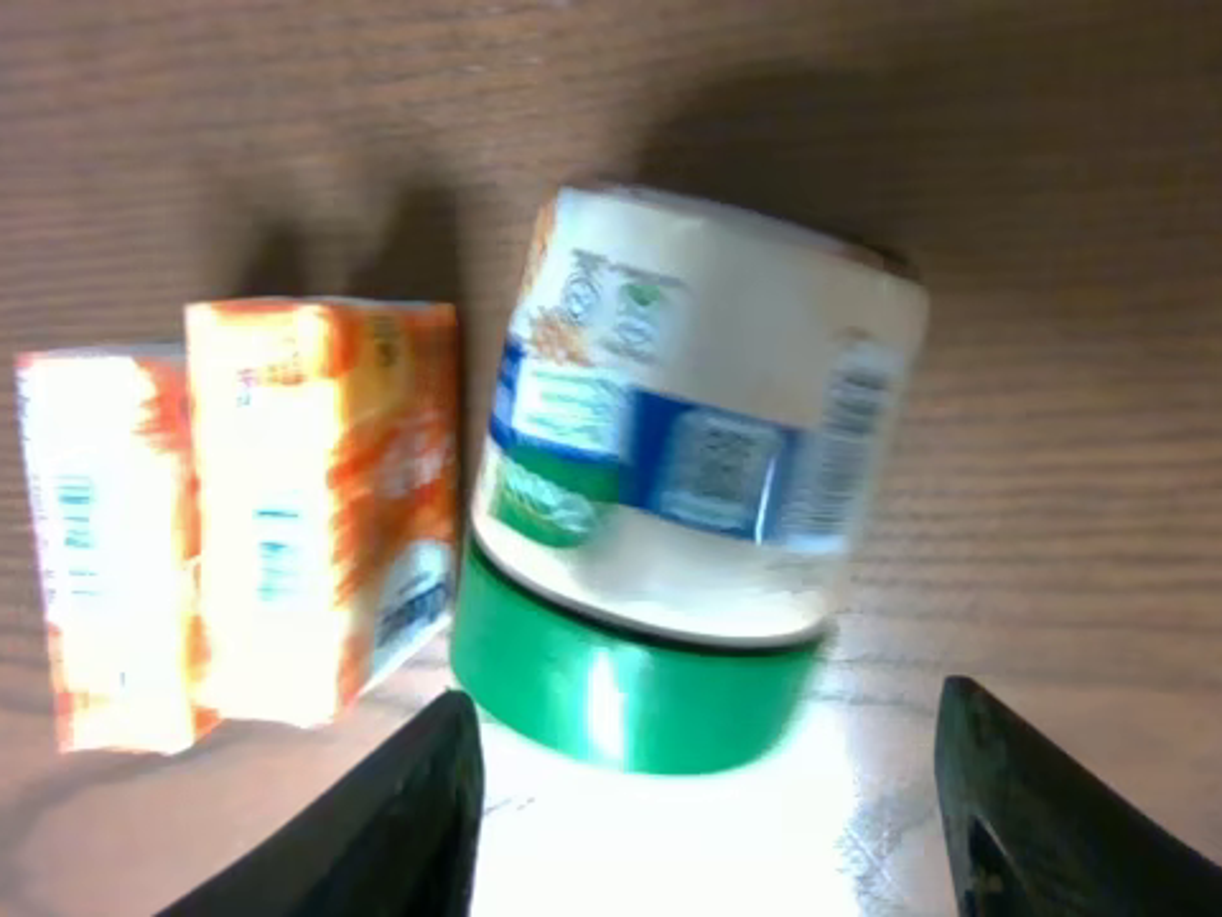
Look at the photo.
Q: Trimming the image from the bottom edge upward, which of the small orange tissue packet located at column 324, row 373 or the green lid stays visible longer?
A: The small orange tissue packet
Q: If you removed whichever of the green lid or the small orange tissue packet located at column 324, row 373 is further right in the image, which would remain?
A: The small orange tissue packet
Q: To crop this photo so the small orange tissue packet located at column 324, row 373 is cut out but the green lid stays in, which side should be trimmed: right or left?
A: Left
